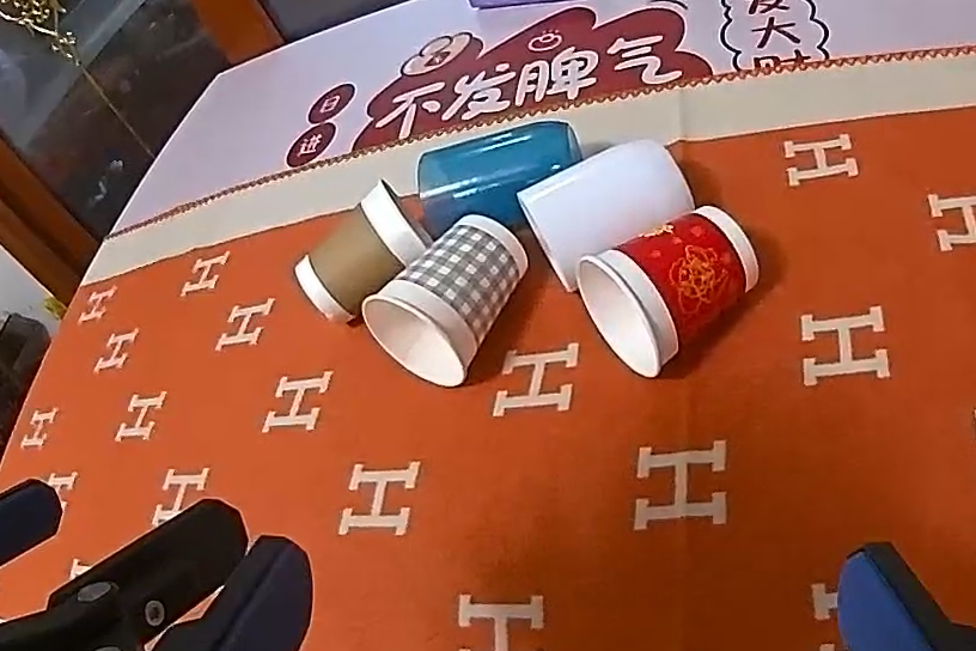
Input: So how long's the checked cup at [449, 294]?
Output: about 10.7 centimeters
Input: Determine the physical width of the checked cup at [449, 294].
Output: about 6.2 centimeters
Input: How far does the red cup at [668, 286] lie from the point of view of this shot?
Output: about 36.5 centimeters
